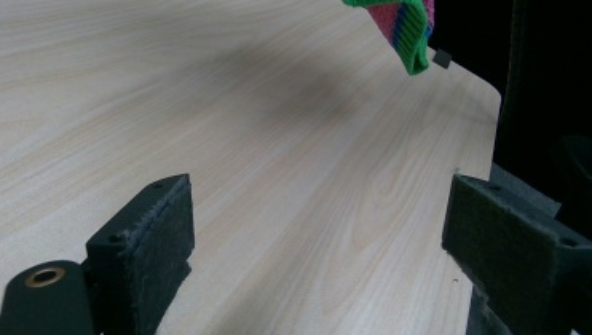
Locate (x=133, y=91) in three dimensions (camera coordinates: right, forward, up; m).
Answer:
(-0.099, 0.209, 0.046)

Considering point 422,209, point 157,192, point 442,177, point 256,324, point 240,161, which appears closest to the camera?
point 157,192

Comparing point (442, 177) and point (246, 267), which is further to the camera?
point (442, 177)

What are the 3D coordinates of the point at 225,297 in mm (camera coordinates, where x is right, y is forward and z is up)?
(-30, 147, -56)

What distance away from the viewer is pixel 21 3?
0.23m

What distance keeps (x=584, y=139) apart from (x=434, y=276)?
31.6 centimetres

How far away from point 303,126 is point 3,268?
0.584 feet

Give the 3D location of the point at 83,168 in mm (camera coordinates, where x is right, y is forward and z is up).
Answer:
(-101, 163, 0)

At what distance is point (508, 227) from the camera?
73mm

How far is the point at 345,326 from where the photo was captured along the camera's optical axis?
0.516 ft

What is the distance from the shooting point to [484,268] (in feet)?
0.26

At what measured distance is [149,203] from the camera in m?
0.08

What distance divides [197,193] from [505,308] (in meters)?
0.14

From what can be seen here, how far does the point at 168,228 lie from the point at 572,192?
412 mm

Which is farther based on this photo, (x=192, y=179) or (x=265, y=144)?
(x=265, y=144)

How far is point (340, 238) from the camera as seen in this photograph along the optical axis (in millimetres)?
190

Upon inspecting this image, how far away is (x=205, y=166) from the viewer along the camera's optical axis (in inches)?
7.48

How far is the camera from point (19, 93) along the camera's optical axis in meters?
0.18

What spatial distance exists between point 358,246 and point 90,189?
13.8 cm

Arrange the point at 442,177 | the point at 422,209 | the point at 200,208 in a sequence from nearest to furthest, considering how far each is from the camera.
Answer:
the point at 200,208 < the point at 422,209 < the point at 442,177

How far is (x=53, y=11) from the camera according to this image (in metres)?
0.23

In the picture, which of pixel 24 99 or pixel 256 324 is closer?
pixel 256 324
